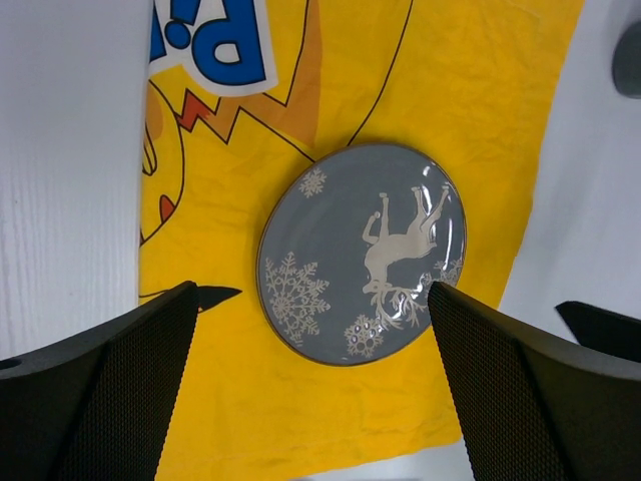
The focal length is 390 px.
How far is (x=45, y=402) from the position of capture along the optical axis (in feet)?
0.217

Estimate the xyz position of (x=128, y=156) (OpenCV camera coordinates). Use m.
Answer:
(-0.138, -0.061, 0.279)

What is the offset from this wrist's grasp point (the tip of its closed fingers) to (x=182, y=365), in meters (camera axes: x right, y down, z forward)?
(-0.044, 0.023, -0.016)

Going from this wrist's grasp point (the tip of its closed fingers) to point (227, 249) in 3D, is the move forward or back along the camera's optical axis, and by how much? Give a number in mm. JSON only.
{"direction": "forward", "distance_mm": 172}

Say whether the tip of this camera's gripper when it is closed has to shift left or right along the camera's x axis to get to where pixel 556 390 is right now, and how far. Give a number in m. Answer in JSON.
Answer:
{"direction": "right", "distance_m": 0.047}

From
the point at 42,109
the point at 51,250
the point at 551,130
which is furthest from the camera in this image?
the point at 551,130

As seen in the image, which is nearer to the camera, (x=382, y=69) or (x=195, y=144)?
(x=195, y=144)

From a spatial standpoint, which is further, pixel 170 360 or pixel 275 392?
pixel 275 392

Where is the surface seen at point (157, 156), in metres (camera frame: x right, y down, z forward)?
(-0.119, -0.062, 0.284)

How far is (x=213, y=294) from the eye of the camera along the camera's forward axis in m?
0.328

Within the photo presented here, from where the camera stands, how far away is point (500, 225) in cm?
42.1

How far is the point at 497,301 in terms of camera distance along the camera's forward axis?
0.457 m

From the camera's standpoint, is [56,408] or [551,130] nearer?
[56,408]

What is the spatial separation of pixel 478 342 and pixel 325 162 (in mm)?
232

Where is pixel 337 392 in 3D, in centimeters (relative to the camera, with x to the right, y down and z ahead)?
(1.6, 15.5, 40.7)

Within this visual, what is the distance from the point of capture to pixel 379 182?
13.67 inches

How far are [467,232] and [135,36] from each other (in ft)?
1.071

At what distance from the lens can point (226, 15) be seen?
0.903ft

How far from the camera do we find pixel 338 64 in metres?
0.313

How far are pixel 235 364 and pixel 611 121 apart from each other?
1.625 feet

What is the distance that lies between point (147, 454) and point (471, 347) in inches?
3.70

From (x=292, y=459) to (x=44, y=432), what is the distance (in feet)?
1.303

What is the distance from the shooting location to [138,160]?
28.2cm

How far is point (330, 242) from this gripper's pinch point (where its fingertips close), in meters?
0.202

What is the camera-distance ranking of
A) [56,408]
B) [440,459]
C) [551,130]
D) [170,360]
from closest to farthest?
[56,408], [170,360], [551,130], [440,459]

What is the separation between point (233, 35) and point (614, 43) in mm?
413

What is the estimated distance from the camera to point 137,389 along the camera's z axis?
0.100 meters
